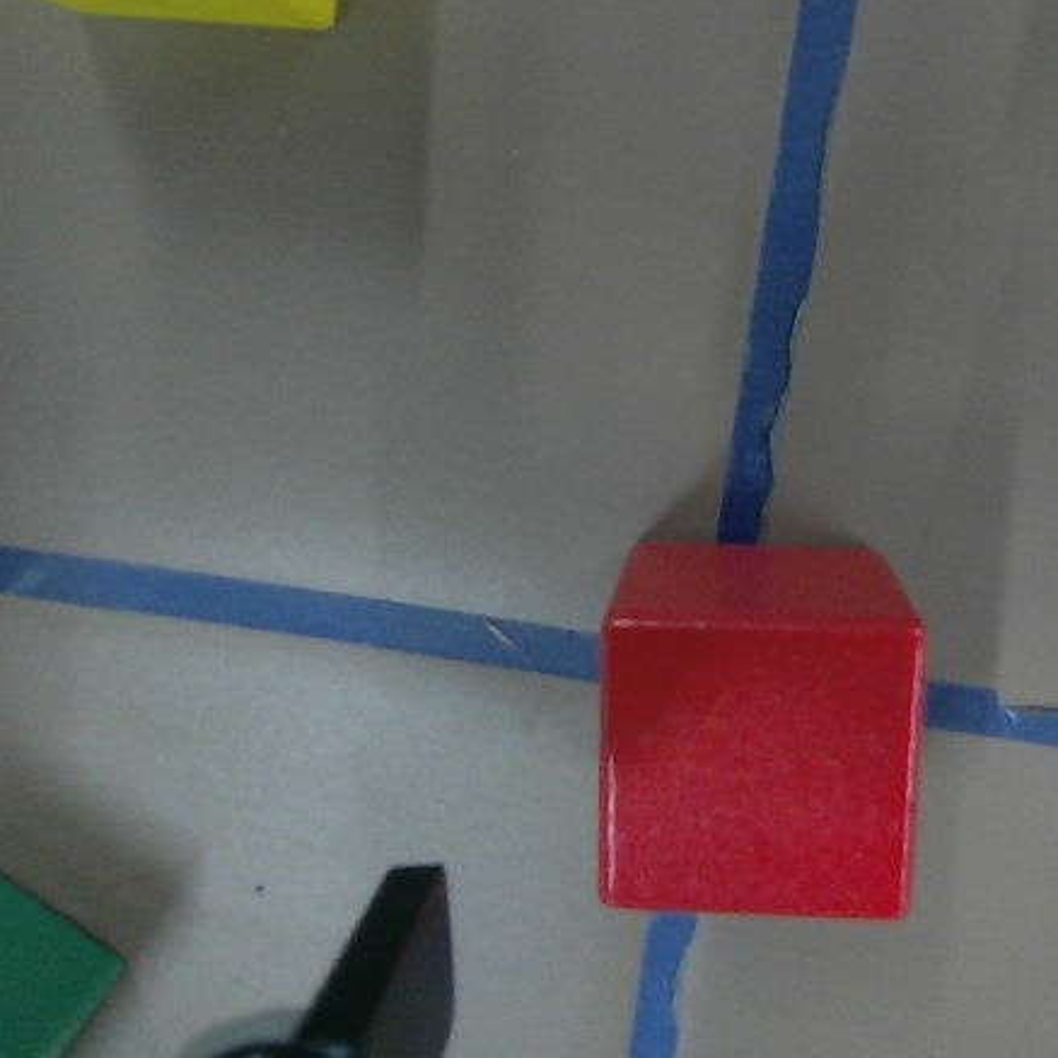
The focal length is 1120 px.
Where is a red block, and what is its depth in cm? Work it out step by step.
Pixel: (762, 706)
Edge pixels: (601, 726), (917, 735)
Size in pixels = √((917 − 601)² + (735 − 726)²) = 316 px
True size ≈ 4.8 cm
Depth = focal length × true size ÷ size in pixels = 1120 × 4.8 ÷ 316 = 17.0 cm
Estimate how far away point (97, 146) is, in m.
0.21
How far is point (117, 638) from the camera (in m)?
0.23
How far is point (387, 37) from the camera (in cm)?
20.1
